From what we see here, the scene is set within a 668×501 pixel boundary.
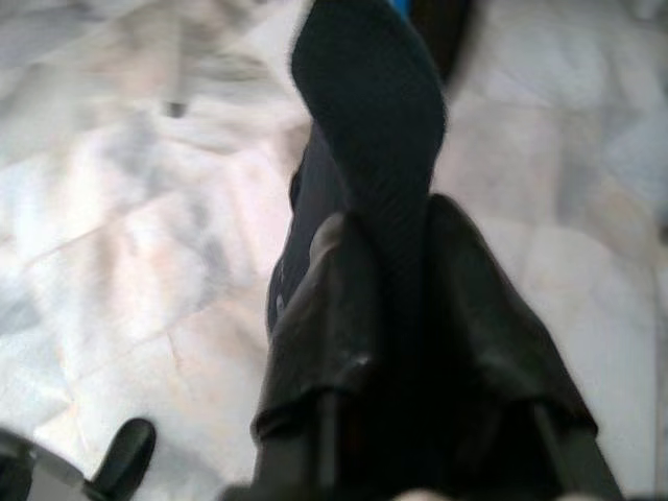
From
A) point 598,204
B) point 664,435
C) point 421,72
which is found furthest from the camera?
point 598,204

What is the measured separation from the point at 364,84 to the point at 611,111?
3.492ft

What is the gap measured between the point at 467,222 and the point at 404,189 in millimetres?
12

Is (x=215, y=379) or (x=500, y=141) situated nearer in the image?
(x=215, y=379)

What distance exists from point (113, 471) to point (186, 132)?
0.66 metres

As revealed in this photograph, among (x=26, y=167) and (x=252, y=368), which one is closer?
(x=252, y=368)

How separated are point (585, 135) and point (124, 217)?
97.5 cm

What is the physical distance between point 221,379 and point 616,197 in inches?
32.89

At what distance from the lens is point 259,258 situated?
31.38 inches

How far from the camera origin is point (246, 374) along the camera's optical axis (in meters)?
0.70

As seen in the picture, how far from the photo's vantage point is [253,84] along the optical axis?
3.235 feet

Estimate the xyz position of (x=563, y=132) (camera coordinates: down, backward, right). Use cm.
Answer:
(-24.6, -89.6, 49.0)

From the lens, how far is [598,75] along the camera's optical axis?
3.118 feet

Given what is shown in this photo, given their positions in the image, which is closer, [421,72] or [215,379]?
[421,72]

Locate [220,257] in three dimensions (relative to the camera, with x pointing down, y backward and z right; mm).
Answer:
(20, -801, -216)

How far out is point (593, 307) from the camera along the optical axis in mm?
785

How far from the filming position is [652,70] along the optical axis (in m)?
0.95

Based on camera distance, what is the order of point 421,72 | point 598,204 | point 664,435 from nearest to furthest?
point 421,72, point 664,435, point 598,204

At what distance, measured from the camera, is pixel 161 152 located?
910 millimetres

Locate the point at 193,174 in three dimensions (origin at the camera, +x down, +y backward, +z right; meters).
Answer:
(-0.151, -0.883, -0.295)

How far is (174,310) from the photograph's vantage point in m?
0.76

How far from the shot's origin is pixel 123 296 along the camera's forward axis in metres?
0.77

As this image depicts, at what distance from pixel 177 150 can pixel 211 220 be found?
0.648 feet
